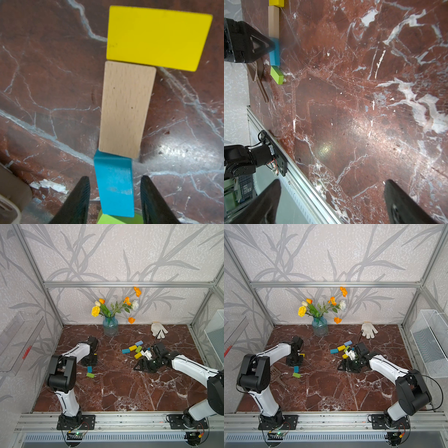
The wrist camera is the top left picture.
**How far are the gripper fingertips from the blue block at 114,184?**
0.6 centimeters

